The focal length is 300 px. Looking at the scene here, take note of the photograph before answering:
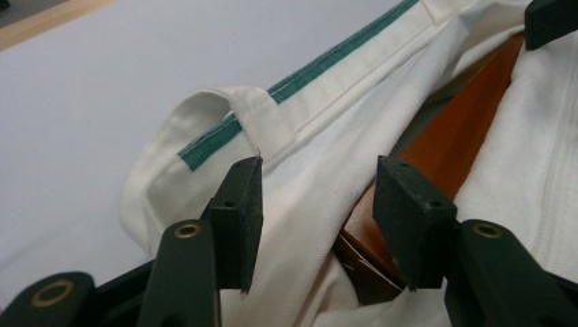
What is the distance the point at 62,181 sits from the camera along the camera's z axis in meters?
0.195

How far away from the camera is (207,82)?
24.7cm

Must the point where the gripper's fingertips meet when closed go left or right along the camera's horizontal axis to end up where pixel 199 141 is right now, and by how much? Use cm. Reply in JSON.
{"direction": "left", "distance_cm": 4.9}

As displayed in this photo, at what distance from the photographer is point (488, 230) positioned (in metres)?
0.067

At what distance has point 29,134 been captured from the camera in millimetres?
220

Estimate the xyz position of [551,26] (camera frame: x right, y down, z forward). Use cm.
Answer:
(13.2, -6.9, 14.8)

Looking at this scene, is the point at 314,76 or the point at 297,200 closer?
the point at 297,200

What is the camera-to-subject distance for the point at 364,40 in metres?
0.186

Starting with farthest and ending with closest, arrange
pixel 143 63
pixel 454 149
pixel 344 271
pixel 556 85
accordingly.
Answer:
pixel 143 63
pixel 556 85
pixel 454 149
pixel 344 271

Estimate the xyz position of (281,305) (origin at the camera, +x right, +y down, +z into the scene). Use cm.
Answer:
(-0.3, 4.9, 10.1)

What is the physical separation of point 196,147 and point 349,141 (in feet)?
0.236

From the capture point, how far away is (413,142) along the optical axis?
13.8cm

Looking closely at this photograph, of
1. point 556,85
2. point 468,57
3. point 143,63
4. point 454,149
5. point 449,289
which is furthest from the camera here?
point 143,63

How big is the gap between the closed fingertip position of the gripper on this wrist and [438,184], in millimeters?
54

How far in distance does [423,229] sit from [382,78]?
139 millimetres

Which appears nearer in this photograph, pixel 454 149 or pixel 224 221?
pixel 224 221

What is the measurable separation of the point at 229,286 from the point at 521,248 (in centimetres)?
6.6

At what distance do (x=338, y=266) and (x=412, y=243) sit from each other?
4.0cm

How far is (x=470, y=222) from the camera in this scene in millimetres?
69

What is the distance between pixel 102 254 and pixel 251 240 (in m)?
0.132

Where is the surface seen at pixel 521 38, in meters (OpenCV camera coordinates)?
(0.147, -0.079, 0.185)

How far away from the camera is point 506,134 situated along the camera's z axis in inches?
5.54

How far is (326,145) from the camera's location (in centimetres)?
15.8

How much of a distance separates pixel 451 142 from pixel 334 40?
173 mm

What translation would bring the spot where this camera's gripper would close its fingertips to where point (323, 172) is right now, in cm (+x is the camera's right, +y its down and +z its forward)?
(0.6, -0.3, 2.0)

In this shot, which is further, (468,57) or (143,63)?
(143,63)

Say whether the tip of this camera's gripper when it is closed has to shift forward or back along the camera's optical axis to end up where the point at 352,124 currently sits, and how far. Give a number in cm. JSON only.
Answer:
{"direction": "forward", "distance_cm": 4.9}
